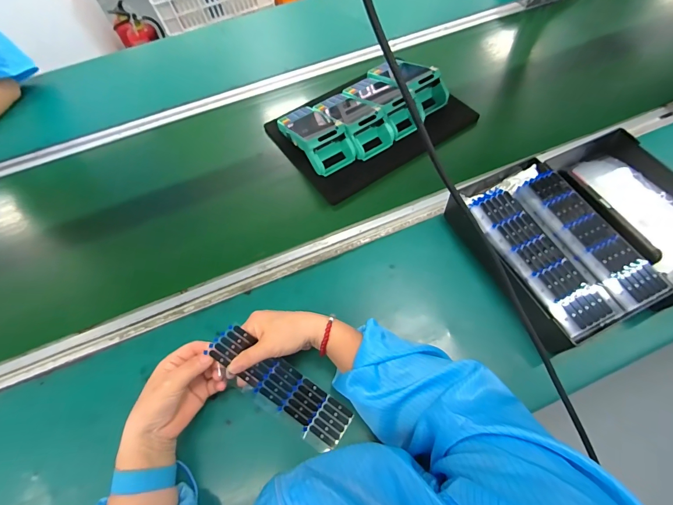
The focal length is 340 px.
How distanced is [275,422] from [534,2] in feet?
3.53

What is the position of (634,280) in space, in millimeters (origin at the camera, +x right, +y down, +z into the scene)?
(353, 33, 404)

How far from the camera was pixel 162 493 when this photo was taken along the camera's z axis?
36.6 centimetres

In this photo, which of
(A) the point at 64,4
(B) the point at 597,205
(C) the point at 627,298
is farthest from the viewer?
(A) the point at 64,4

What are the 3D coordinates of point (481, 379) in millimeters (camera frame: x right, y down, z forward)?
(148, 130, 350)

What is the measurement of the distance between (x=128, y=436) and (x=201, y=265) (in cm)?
31.7

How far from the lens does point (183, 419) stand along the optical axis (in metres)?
0.39

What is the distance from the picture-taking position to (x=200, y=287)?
525mm

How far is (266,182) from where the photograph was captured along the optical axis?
63.1 centimetres

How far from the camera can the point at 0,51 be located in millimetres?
732

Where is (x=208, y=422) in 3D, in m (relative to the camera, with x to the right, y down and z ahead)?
(-0.163, 0.215, 0.432)

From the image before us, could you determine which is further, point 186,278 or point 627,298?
point 186,278

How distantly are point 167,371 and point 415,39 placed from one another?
837 millimetres

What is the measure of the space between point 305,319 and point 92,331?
336 mm

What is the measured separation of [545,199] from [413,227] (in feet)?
0.60

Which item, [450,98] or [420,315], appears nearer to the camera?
[420,315]

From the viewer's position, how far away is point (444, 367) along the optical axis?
37.0 centimetres

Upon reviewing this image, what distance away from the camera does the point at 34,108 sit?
0.81m

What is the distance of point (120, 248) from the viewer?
1.956ft

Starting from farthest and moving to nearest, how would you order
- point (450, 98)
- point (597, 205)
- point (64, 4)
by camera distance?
point (64, 4)
point (450, 98)
point (597, 205)

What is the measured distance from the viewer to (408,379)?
1.208 feet

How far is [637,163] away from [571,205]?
202 millimetres

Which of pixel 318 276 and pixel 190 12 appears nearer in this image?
pixel 318 276
